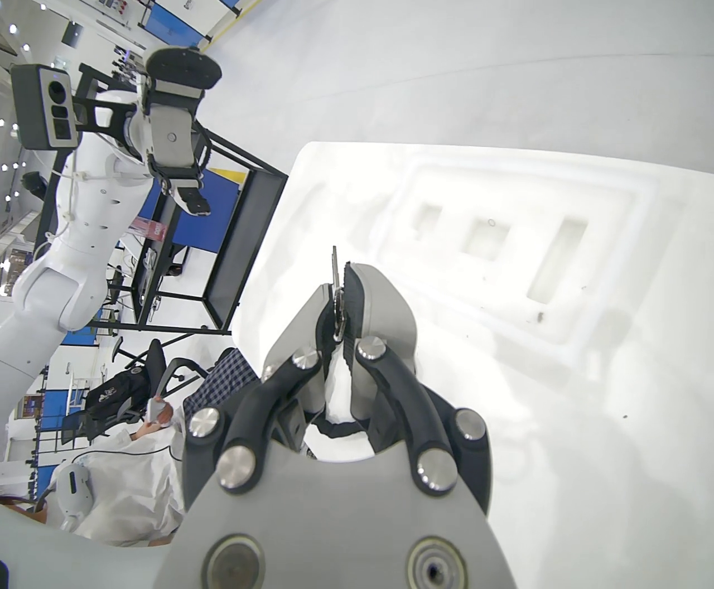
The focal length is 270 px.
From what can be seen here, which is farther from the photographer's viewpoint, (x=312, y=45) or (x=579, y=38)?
(x=312, y=45)

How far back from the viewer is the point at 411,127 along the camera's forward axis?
130.0cm

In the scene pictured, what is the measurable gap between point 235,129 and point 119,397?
254.5 cm

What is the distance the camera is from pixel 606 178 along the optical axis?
0.268 meters

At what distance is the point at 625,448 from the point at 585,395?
60 mm

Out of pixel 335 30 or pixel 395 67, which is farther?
pixel 335 30

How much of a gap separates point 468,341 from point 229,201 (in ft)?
6.757

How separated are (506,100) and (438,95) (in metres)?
0.333

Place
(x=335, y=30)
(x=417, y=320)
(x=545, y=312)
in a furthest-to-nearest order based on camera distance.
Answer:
(x=335, y=30) > (x=417, y=320) > (x=545, y=312)

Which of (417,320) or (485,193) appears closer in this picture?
(485,193)

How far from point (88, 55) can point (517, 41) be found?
6.082m

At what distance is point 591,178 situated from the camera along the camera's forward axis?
27.7 centimetres

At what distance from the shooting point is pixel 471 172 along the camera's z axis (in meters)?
0.370

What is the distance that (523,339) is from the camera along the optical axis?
0.292 meters

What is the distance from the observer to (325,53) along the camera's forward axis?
189.8 cm

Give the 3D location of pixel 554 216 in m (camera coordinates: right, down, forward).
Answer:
(0.240, -0.078, 0.296)

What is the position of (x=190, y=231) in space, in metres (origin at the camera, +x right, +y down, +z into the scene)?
(-1.198, -0.394, 1.996)

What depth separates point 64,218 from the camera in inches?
14.20

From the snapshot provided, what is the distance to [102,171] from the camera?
1.117 feet

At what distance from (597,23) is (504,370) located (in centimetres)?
139.1

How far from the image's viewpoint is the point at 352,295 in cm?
11.0

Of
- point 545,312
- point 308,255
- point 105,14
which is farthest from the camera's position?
point 105,14

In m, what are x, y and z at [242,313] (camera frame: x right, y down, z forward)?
(-0.306, 0.088, 0.764)
